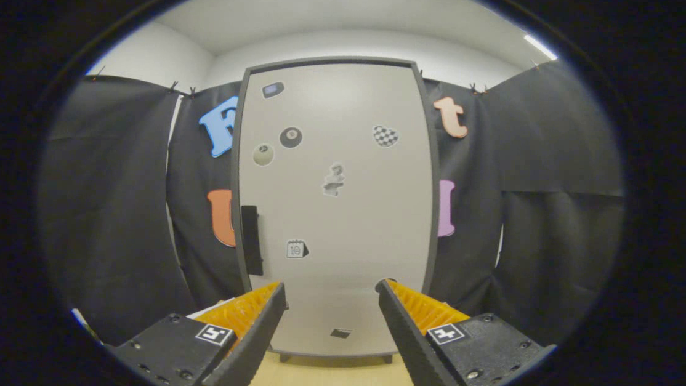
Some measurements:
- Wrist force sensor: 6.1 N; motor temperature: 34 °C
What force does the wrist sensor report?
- 6.1 N
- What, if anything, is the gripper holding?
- The gripper is not holding anything.
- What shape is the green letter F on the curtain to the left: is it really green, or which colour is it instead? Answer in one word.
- Blue
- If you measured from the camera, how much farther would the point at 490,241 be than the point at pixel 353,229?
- 18.7 inches
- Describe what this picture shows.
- A wide-angle view past two gripper fingers shows a pale, dark-framed panel with stickers on it, standing in front of black curtains with colourful letters on them.
